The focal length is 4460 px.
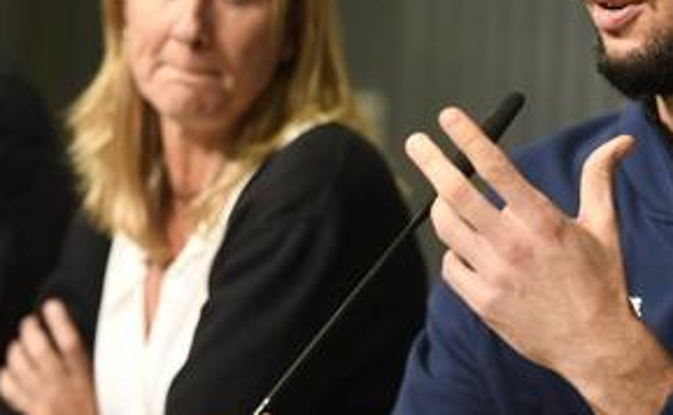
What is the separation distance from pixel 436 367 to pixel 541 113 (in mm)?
3460

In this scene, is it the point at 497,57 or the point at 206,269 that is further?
the point at 497,57

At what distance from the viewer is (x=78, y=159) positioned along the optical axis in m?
5.48

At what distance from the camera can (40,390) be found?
5158 mm

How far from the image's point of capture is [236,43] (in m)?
4.99

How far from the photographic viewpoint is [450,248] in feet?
11.1

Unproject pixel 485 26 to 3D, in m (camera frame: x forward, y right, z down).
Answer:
(7.84, 0.26, -0.32)

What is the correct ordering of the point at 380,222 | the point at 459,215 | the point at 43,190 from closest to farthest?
1. the point at 459,215
2. the point at 380,222
3. the point at 43,190

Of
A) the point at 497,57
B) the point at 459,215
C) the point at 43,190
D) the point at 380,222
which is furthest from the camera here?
the point at 497,57

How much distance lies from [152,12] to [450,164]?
1.77 m

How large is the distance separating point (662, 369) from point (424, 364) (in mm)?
918

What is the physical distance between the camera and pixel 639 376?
10.7ft

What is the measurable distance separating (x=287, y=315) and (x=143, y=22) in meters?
0.54

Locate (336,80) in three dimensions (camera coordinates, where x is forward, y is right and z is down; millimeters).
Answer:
(5167, 0, -147)

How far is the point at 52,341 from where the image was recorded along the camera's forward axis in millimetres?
5450

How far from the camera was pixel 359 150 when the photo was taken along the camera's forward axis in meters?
4.89

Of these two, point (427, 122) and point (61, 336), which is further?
point (427, 122)

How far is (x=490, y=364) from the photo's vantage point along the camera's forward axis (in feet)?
13.2

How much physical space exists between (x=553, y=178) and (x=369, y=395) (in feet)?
2.67

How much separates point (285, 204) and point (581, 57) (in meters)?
2.69

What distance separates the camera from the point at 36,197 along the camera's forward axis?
6.36 metres

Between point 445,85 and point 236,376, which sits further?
point 445,85

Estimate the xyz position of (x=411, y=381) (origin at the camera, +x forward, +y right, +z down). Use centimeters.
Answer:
(418, 7, 16)
